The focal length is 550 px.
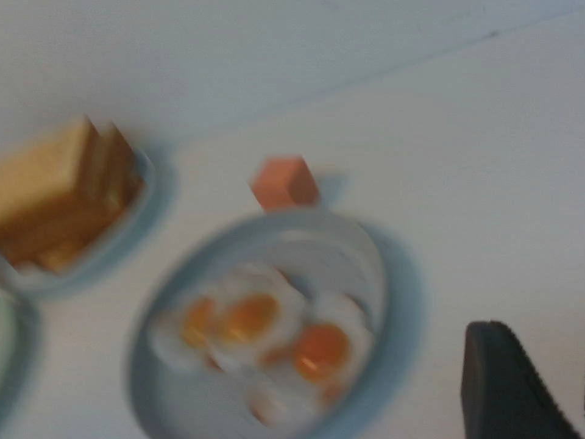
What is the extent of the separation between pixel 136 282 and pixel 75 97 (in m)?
0.232

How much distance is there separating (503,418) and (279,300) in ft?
0.966

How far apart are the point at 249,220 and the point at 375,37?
0.237 metres

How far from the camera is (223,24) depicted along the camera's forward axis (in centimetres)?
53.3

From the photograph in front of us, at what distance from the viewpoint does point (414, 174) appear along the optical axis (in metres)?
0.424

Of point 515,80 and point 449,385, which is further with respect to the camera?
point 515,80

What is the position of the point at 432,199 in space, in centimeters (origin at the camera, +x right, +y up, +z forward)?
(10.1, 1.5, 39.5)

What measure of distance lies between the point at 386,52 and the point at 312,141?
119 millimetres

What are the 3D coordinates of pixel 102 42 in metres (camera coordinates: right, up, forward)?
(-0.182, 0.170, 0.550)

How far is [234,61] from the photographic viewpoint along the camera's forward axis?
55.8 centimetres

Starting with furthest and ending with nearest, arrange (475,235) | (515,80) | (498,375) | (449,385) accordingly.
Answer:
(515,80)
(475,235)
(449,385)
(498,375)

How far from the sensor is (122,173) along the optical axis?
0.549 m

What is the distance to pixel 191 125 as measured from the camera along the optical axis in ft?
1.998

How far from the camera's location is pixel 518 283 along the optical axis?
1.016ft

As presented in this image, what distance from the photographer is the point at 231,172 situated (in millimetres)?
543

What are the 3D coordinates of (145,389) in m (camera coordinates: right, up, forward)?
(-0.094, -0.110, 0.361)

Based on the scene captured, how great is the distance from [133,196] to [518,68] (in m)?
0.372

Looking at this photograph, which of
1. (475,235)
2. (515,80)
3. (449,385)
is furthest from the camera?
(515,80)

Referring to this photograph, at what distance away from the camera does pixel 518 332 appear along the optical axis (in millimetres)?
287

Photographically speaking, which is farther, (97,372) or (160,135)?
(160,135)

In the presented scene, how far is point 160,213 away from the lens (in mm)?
541

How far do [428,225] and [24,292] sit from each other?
366mm

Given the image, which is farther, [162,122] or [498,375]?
[162,122]
